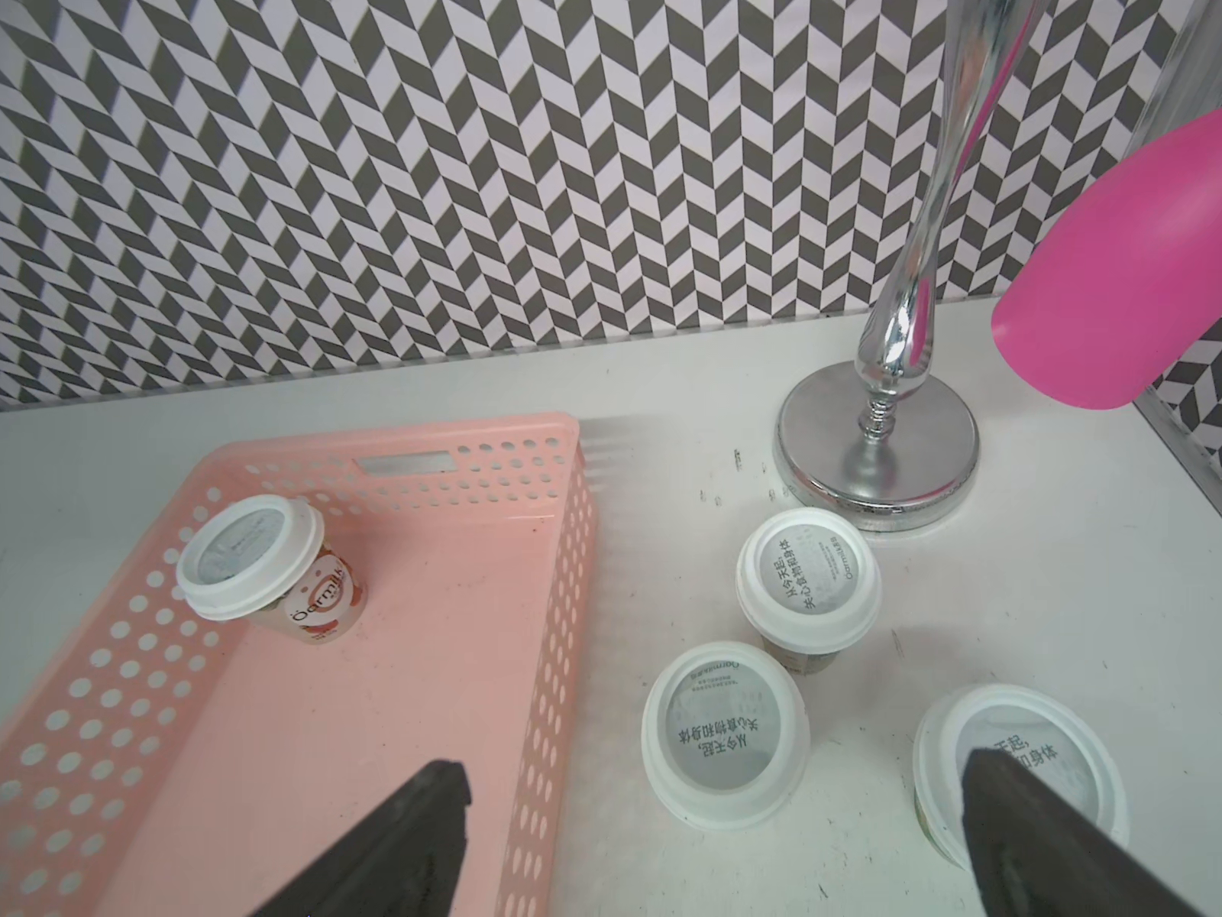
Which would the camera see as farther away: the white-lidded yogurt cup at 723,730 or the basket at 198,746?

Probably the basket.

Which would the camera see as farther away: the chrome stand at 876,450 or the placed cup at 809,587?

Probably the chrome stand.

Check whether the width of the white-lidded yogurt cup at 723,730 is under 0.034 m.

no

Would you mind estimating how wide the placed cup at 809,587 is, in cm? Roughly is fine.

7 cm, roughly.

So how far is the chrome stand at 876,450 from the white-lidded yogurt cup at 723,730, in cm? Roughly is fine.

Roughly 22 cm in a straight line.

